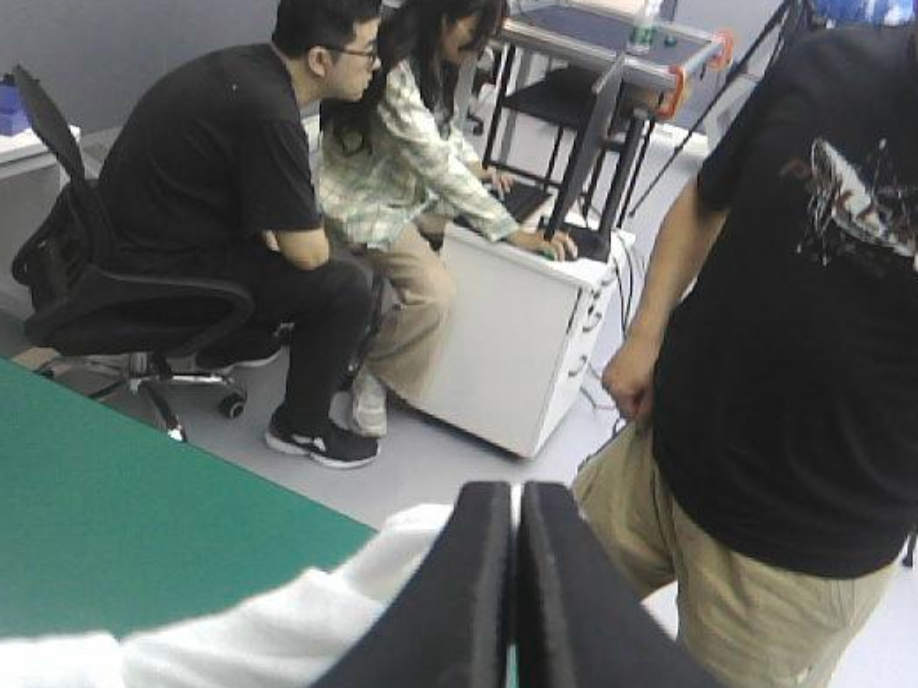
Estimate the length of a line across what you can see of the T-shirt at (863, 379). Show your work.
Actual span ≈ 58.2 cm
Endpoints: (863, 29), (863, 572)
Span in pixels = 572 - 29 = 543 px
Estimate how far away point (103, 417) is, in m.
0.982
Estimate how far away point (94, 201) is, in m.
1.830
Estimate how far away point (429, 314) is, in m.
2.253
